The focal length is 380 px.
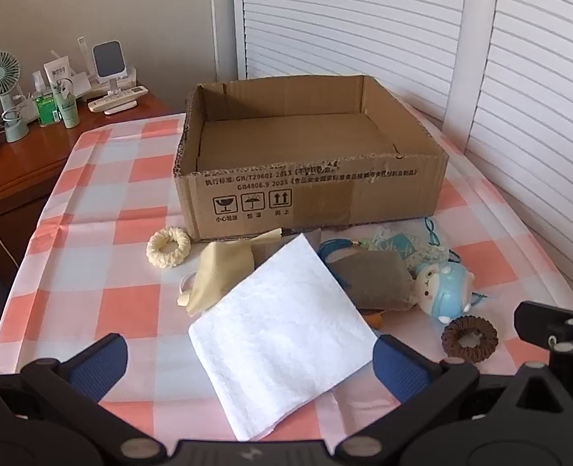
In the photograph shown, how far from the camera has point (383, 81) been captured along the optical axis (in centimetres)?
67.8

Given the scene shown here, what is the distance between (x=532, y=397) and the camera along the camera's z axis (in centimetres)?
7.8

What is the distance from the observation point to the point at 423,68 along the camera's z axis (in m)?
0.587

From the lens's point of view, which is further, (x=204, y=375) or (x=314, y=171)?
(x=314, y=171)

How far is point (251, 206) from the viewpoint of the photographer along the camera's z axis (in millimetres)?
336

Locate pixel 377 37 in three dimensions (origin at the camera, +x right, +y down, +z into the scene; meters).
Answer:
(0.181, -0.373, 0.638)

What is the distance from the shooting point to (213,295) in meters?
0.260

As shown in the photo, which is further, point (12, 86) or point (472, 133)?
point (12, 86)

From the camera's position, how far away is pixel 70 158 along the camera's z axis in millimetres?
493

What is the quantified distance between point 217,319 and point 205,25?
3.401 feet

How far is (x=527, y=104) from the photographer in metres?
0.417

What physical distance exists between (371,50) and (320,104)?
24.4 cm

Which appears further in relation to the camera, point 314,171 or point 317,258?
point 314,171

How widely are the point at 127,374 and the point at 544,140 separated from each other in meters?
0.556

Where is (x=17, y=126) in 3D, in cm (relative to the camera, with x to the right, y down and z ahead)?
(-59.6, -25.1, 66.2)

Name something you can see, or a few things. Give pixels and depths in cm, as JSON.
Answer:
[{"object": "small fan", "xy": [0, 83], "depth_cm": 59.8}, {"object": "cream scrunchie", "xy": [168, 248], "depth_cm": 34.9}, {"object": "open cardboard box", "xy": [308, 202], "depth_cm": 34.3}, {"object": "beige cloth", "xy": [218, 278], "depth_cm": 25.9}, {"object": "brown scrunchie", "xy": [470, 339], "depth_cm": 27.4}, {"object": "white folded cloth", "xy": [281, 338], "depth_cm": 22.4}]

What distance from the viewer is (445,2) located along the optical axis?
481mm
